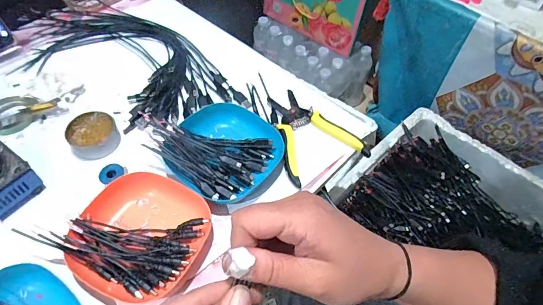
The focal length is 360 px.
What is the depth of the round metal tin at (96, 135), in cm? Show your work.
Edges: (64, 135), (120, 135)
Real size across the view ≈ 7.7 cm
Apparent size = 120 − 64 = 56 px
Depth = focal length × real size / apparent size = 360 × 7.7 / 56 = 49.5 cm
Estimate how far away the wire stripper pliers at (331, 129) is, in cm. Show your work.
Edges: (268, 95), (370, 155)
Real size across the view ≈ 17.1 cm
Apparent size = √((370 − 268)² + (155 − 95)²) = 118 px
Depth = focal length × real size / apparent size = 360 × 17.1 / 118 = 52.2 cm
